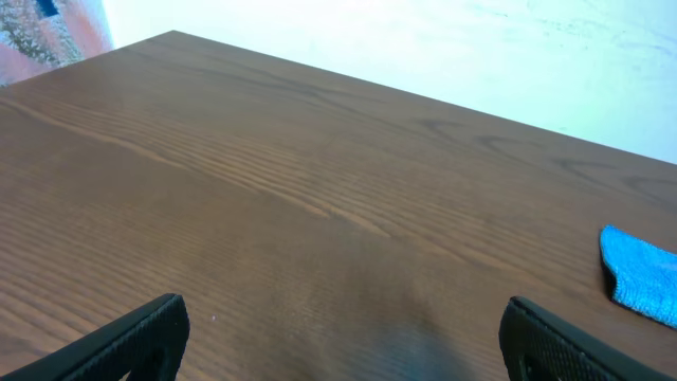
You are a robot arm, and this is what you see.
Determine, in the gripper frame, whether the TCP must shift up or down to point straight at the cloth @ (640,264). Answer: down
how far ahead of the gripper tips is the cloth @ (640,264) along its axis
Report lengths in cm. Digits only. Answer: 20.0
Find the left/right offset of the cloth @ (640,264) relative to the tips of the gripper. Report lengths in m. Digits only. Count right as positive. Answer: 0.296
